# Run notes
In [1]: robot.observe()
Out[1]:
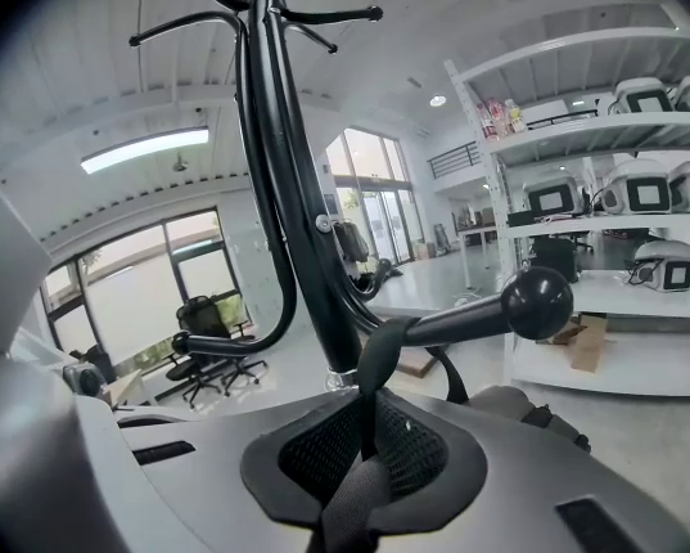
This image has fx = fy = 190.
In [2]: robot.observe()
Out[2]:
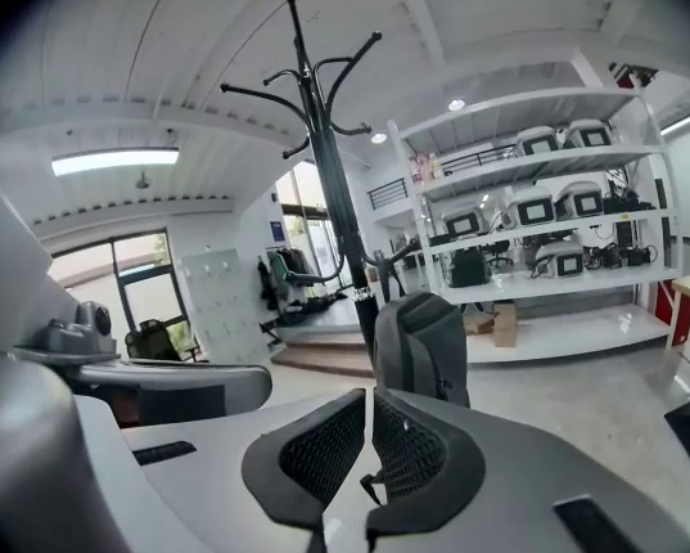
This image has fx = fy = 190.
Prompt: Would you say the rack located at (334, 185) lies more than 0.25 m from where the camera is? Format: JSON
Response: {"value": true}

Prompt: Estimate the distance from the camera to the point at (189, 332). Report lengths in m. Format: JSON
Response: {"value_m": 2.60}

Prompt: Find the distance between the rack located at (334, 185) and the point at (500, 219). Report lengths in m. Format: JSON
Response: {"value_m": 1.36}

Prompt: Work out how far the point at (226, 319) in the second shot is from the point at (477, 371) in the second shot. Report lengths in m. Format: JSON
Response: {"value_m": 3.23}

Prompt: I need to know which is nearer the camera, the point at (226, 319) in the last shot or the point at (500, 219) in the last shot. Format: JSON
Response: {"value": "point at (500, 219) in the last shot"}

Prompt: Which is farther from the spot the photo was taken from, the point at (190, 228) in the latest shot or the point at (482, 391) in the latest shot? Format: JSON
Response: {"value": "point at (190, 228) in the latest shot"}

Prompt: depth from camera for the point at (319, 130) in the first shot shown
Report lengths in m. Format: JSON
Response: {"value_m": 2.19}

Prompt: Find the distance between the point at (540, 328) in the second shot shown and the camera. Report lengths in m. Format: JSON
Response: {"value_m": 1.08}

